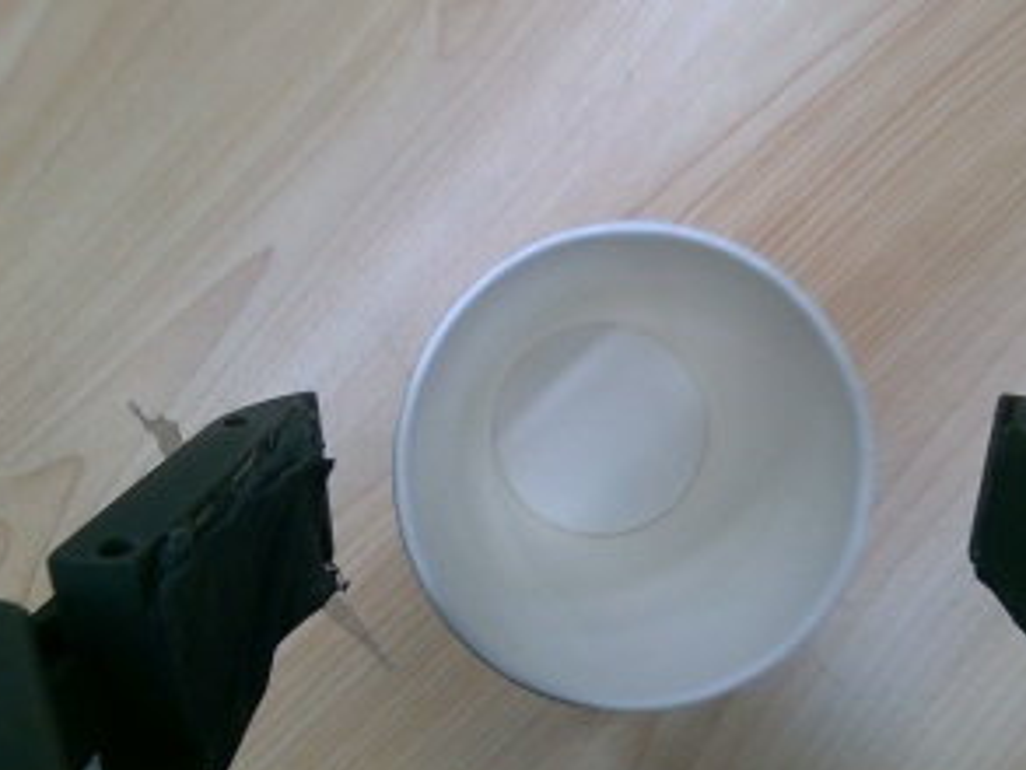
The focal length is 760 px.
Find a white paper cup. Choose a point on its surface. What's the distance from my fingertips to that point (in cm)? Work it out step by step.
Where the fingertips would meet: at (639, 470), depth ≈ 11.4 cm
White paper cup: at (632, 446), depth ≈ 19.2 cm
Forward = object depth - fingertip depth = 19.2 - 11.4 = 7.8 cm
Right of the fingertips ≈ 0.5 cm
Down from the fingertips ≈ -0.1 cm
Total distance = sqrt(forward^2 + right^2 + down^2) = sqrt(7.8^2 + 0.5^2 + (-0.1)^2) = 7.8 cm
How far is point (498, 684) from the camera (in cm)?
19.9
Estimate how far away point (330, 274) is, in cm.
19.2
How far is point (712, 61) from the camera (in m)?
0.19
